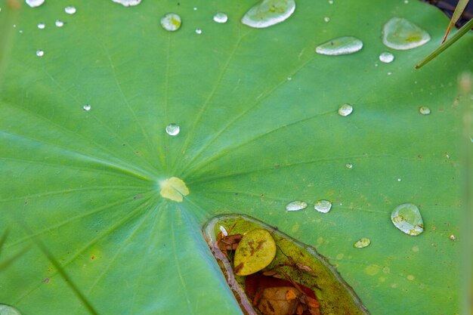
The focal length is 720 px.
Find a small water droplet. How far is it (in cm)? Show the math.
Location: (340, 46)
Opposite edges: (315, 50), (362, 43)
Size in pixels = sqrt((362 - 315)^2 + (50 - 43)^2) = 48 px
Actual size ≈ 2.9 cm
Depth = focal length * actual size / size in pixels = 720 * 2.9 / 48 = 43.5 cm
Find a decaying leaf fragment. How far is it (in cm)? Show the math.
Location: (254, 252)
Opposite edges: (237, 274), (269, 233)
Size in pixels = sqrt((269 - 237)^2 + (274 - 233)^2) = 52 px
Actual size ≈ 2.9 cm
Depth = focal length * actual size / size in pixels = 720 * 2.9 / 52 = 40.2 cm
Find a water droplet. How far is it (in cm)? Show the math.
Location: (403, 35)
Opposite edges: (382, 31), (430, 38)
Size in pixels = sqrt((430 - 382)^2 + (38 - 31)^2) = 49 px
Actual size ≈ 3.0 cm
Depth = focal length * actual size / size in pixels = 720 * 3.0 / 49 = 44.1 cm
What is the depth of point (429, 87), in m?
0.440
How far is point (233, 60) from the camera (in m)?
0.440
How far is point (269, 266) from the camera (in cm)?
40.6
